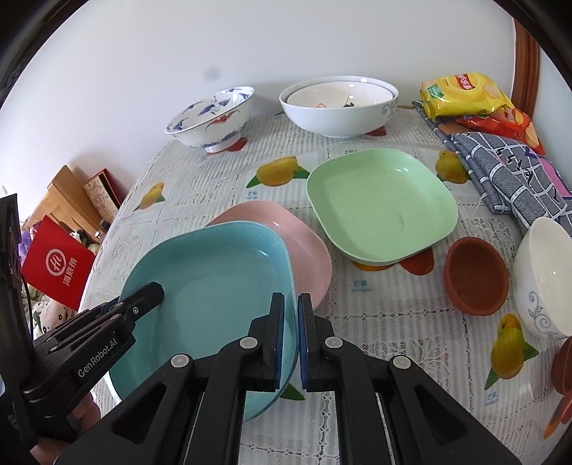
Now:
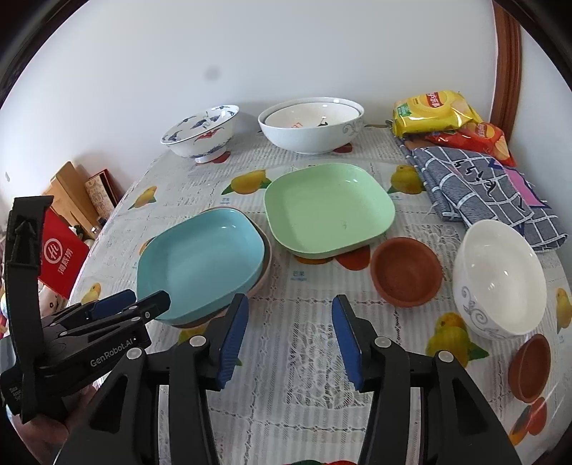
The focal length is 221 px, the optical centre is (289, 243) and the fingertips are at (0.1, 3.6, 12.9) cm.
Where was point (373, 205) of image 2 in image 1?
[432, 199]
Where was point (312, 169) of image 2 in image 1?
[355, 155]
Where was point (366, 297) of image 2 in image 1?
[435, 305]
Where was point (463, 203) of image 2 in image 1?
[517, 197]
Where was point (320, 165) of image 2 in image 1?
[361, 151]
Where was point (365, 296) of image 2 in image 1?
[433, 304]
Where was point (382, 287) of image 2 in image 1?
[457, 295]
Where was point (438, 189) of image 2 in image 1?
[487, 179]
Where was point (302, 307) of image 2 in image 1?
[370, 324]
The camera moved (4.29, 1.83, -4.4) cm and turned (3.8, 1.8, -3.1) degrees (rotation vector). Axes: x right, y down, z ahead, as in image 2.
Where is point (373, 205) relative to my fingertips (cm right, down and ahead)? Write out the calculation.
Same point in image 1: (432, 199)
Lens distortion: too large to triangulate
Estimated depth ≈ 24.8 cm
Right of the camera ≈ 10.0 cm
Down from the camera ≈ -4.5 cm
From the fingertips = (right, down, depth) - fingertips = (10.0, -4.5, 24.8) - (0.1, 3.6, 12.9) = (9.9, -8.1, 11.9) cm
Between the fingers? no
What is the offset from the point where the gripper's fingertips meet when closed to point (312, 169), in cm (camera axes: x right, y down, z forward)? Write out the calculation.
Same point in image 1: (355, 155)
Lens distortion: too large to triangulate
Estimated depth ≈ 28.6 cm
Right of the camera ≈ 3.2 cm
Down from the camera ≈ -10.1 cm
From the fingertips = (right, down, depth) - fingertips = (3.2, -10.1, 28.6) - (0.1, 3.6, 12.9) = (3.1, -13.7, 15.7) cm
Between the fingers? no
